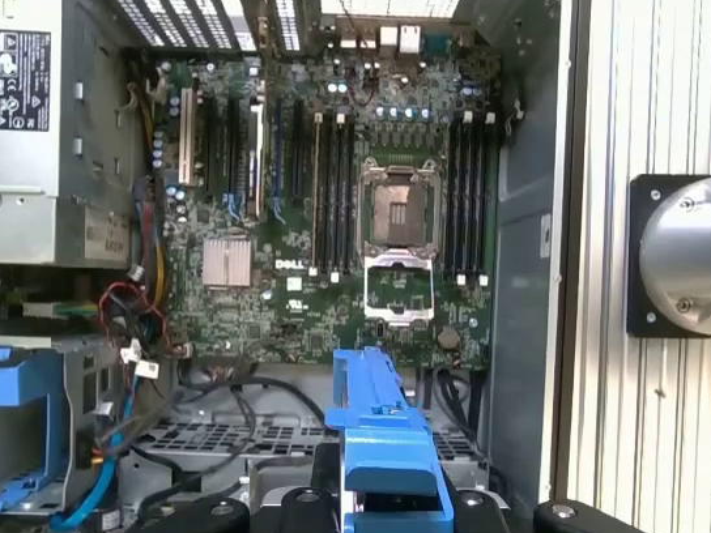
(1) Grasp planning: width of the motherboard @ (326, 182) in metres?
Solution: 0.312 meters
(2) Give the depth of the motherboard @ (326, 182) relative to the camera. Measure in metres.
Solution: 0.486 meters
